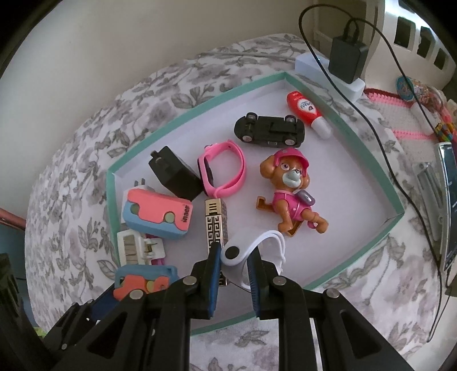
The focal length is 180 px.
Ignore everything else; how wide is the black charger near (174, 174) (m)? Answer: 0.027 m
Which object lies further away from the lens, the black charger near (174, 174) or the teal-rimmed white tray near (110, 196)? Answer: The teal-rimmed white tray
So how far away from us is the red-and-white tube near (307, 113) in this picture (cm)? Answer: 16.9 cm
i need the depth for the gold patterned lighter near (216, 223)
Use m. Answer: 0.153 m
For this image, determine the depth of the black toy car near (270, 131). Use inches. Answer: 6.5 in
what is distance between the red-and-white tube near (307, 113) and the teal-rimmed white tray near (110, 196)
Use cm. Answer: 26.5 cm
